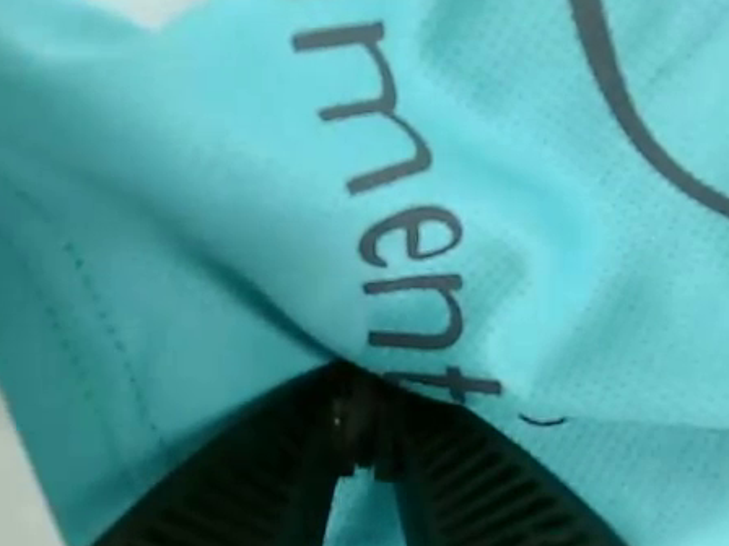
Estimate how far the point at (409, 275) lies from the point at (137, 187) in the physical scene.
3.9 cm.
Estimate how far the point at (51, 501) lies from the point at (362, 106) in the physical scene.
8.5 cm.
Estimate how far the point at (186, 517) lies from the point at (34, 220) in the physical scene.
4.8 cm.
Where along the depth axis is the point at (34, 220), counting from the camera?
10.8 cm.
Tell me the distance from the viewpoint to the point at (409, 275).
10.7 cm.
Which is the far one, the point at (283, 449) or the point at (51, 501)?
The point at (51, 501).
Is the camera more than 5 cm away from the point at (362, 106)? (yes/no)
Yes.
